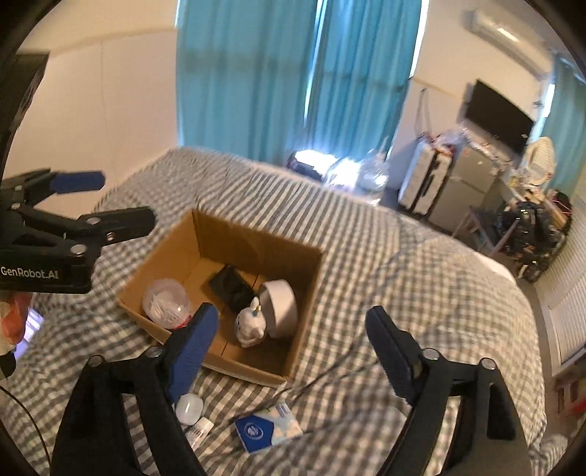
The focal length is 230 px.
What is the distance between the camera and the white oval case located at column 189, row 405? No need to be exact.

213 millimetres.

camera to the blue-white tissue pack located at column 269, row 427 distance pls
No need to be exact.

207 millimetres.

Is distance camera to the white plush toy located at column 251, row 324 smaller than 400 millimetres?

Yes.

The open cardboard box located at column 165, row 249 and the white oval case located at column 189, row 405: distance? No need to be exact.

215 millimetres.

Quick one: depth of the open cardboard box located at column 165, row 249? No need to be exact.

282 millimetres.

